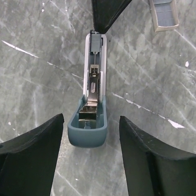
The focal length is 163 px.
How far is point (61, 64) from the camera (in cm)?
23.2
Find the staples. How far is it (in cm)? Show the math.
Pixel: (164, 14)
Opposite edges: (152, 16), (177, 12)
Size in pixels = sqrt((177 - 152)**2 + (16 - 12)**2) = 25 px
Physical size ~ 3.6 cm
Depth = focal length * physical size / size in pixels = 163 * 3.6 / 25 = 23.5 cm
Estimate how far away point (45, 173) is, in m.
0.101
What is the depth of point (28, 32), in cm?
23.9
